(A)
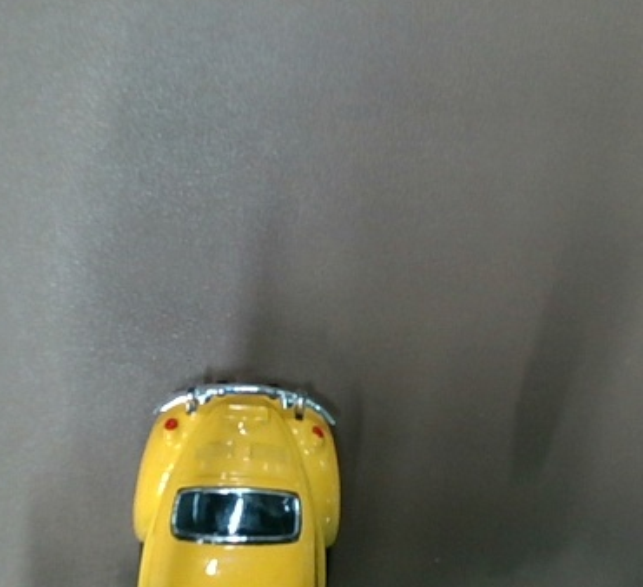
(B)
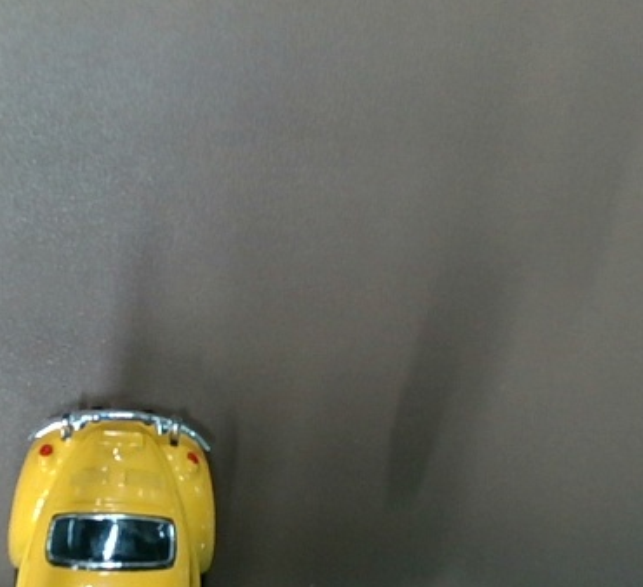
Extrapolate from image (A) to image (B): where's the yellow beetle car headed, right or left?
left
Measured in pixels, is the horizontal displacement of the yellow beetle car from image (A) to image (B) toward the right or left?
left
